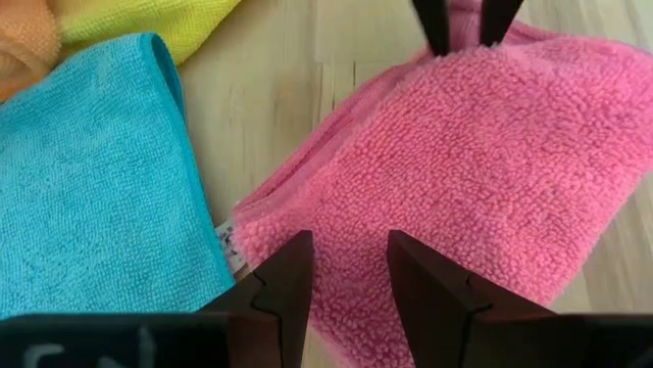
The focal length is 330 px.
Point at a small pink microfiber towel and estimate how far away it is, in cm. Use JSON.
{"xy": [482, 152], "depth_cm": 12.0}
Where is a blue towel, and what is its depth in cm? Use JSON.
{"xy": [109, 245], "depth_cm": 13.6}
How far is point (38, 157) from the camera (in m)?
0.151
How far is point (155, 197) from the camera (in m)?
0.141
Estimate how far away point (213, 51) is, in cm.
17.6
